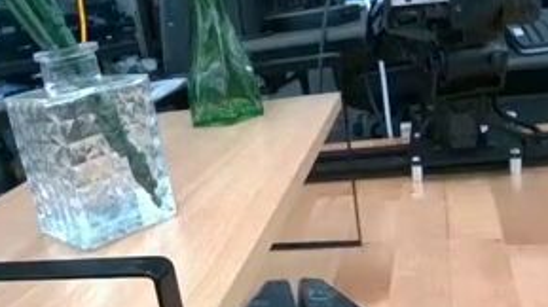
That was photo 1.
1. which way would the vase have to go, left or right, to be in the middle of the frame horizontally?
Right
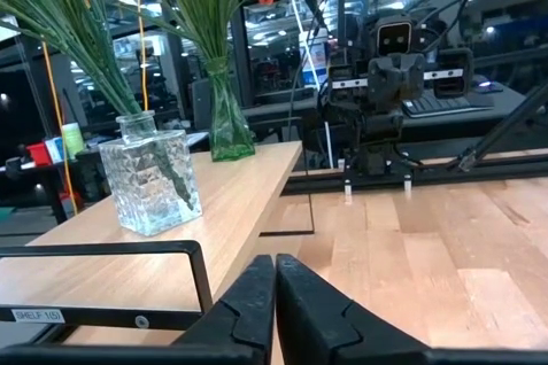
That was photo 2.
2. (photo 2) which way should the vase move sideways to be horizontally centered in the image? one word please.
Right
